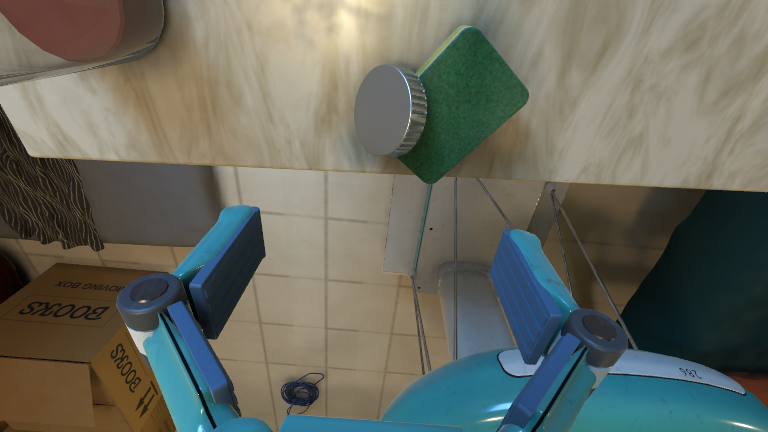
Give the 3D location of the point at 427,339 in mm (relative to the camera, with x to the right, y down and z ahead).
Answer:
(205, 583, 1540)

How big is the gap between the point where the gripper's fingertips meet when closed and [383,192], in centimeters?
99.9

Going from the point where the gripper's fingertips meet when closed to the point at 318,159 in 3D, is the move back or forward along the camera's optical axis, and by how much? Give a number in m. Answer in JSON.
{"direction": "forward", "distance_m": 0.144}

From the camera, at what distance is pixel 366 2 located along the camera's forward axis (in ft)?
0.721

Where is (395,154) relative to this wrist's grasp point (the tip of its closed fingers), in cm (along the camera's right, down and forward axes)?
(0.9, -5.3, 9.2)

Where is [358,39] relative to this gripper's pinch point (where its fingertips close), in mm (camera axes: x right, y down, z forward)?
(-17, -136, 95)

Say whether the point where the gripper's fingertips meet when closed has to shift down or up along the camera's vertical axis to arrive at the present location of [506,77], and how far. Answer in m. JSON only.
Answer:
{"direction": "up", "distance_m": 0.101}

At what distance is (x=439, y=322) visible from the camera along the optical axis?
4.841 ft

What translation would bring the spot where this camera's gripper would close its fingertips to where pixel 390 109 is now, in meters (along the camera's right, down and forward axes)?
(0.006, -0.081, 0.081)

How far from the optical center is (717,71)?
23.6cm

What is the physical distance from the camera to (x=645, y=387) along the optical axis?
0.333m

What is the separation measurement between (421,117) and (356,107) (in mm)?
59

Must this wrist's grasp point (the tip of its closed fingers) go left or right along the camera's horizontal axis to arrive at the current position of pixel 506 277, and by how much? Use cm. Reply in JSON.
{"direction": "right", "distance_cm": 4.8}

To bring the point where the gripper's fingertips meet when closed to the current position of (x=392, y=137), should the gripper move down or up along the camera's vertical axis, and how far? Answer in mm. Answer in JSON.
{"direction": "up", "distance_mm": 63}

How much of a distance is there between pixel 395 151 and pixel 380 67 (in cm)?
5.7

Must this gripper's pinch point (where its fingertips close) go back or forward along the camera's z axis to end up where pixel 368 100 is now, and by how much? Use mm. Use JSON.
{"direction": "forward", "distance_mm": 96}

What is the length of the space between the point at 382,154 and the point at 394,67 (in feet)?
0.184

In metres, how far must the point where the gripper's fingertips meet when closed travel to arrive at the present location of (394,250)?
0.940

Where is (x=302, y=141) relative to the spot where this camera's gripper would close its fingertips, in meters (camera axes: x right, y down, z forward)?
(-0.067, -0.073, 0.136)

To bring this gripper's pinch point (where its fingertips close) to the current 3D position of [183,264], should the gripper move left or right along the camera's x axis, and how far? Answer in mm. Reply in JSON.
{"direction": "left", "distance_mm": 59}
